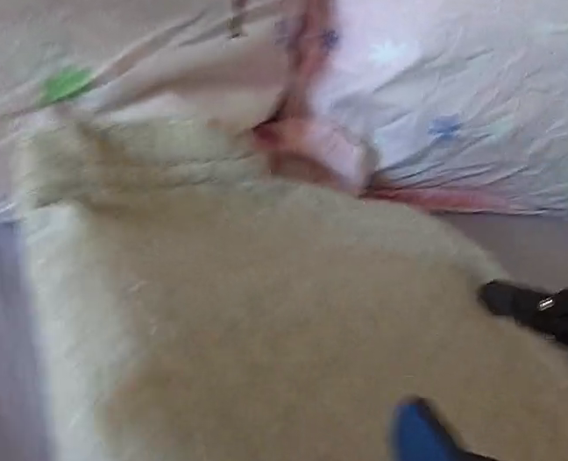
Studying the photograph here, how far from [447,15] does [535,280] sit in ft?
0.70

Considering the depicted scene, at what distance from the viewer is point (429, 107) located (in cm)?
34.6

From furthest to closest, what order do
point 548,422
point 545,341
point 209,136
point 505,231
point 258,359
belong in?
point 505,231, point 209,136, point 545,341, point 548,422, point 258,359

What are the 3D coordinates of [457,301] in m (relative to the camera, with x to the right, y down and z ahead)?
(0.083, 0.032, 0.245)

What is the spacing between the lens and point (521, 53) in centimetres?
34.0

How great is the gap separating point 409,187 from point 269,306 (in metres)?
0.22

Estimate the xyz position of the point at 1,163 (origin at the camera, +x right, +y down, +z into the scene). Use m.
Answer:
(-0.129, -0.033, 0.224)

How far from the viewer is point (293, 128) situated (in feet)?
1.12

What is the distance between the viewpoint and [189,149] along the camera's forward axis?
0.864ft

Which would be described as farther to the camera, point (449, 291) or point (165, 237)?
point (449, 291)

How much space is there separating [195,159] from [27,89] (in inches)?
3.53

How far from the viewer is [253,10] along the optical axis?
0.924 feet

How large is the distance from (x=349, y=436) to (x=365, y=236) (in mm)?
128

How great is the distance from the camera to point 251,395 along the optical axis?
6.25 inches

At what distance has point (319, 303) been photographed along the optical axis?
0.21 metres

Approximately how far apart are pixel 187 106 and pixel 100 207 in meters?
0.07

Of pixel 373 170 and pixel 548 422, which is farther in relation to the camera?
pixel 373 170

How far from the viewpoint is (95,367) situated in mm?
152

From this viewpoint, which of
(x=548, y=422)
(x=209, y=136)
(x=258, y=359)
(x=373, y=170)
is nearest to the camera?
(x=258, y=359)

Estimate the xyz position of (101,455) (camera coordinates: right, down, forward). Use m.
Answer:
(-0.048, 0.061, 0.130)

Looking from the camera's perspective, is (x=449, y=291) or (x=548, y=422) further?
(x=449, y=291)

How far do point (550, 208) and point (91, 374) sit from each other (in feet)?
1.51

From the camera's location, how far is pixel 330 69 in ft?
1.10
